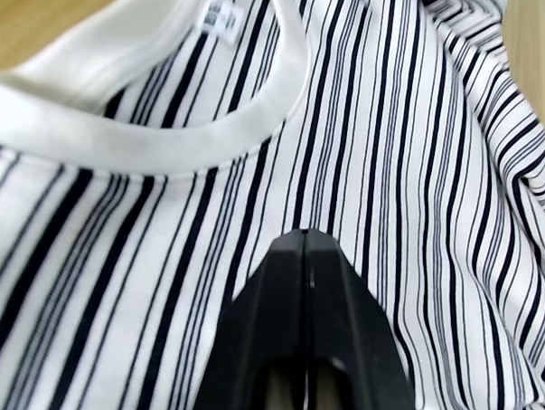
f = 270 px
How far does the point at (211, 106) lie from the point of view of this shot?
Approx. 14.3cm.
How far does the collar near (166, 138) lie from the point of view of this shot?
Approx. 13.0cm.
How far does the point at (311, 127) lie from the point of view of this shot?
Approx. 16.8cm.
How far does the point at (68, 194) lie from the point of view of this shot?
Approx. 11.3cm.
